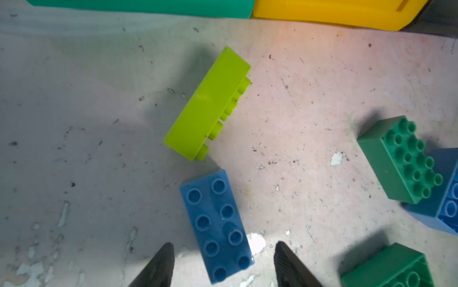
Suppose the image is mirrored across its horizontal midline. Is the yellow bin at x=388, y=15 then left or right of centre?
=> Right
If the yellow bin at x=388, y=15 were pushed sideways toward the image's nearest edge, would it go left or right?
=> Right
